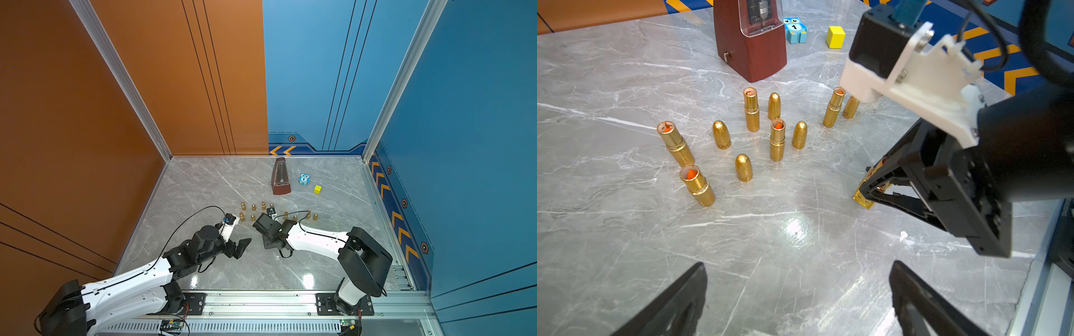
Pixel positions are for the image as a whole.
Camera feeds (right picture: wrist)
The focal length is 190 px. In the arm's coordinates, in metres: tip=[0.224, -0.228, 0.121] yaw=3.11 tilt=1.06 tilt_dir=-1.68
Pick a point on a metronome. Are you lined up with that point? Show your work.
Metronome: at (751, 58)
Where the gripper would land, going straight down: (783, 284)
Error right in the picture ≈ -0.067 m
Error up in the picture ≈ 0.285 m
Picture right, in the arm's axes = (cos(yaw), sin(yaw)) = (cos(3.11), sin(3.11)) = (-1.000, 0.032)
Picture up, in the arm's axes = (-sin(yaw), cos(yaw)) = (-0.032, -1.000)
Move = error right × picture right + error up × picture up = -0.067 × (-1.000, 0.032) + 0.285 × (-0.032, -1.000) = (0.058, -0.287) m
Goal = tip + move = (0.224, -0.228) + (0.058, -0.287) = (0.282, -0.515) m
Distance to move = √(0.058² + (-0.287)²) = 0.293 m
Lined up (within 0.02 m)? 0.293 ≥ 0.02, so no
